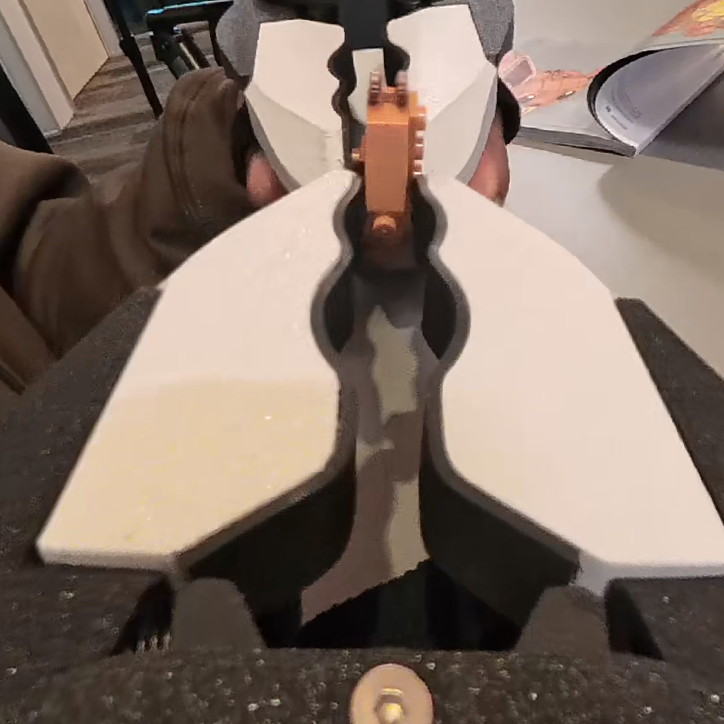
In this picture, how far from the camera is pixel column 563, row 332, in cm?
Approximately 9.0 centimeters.

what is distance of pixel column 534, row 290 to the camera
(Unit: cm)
Somewhere near 9.5 centimeters.

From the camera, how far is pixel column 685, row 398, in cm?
It's 8.2 centimeters away.

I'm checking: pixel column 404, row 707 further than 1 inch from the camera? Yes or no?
yes

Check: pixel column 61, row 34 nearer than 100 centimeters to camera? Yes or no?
no

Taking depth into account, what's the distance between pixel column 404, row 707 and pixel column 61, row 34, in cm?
About 409.4 centimeters, straight-line.

